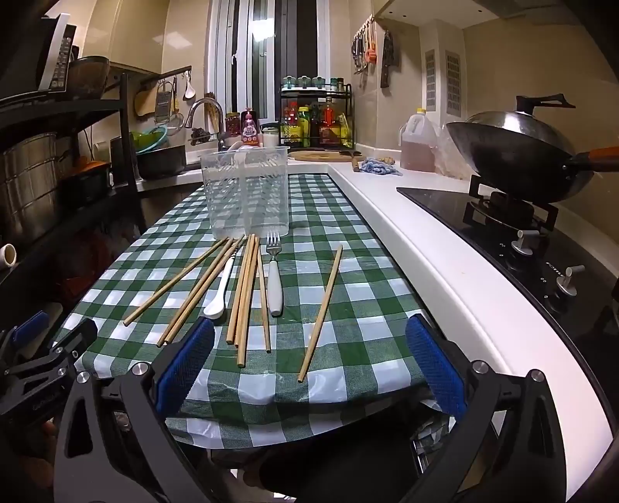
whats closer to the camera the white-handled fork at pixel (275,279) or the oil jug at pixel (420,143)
The white-handled fork.
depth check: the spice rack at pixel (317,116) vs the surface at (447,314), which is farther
The spice rack at pixel (317,116).
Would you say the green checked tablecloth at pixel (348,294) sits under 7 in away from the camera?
No.
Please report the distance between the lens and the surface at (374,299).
270 mm.
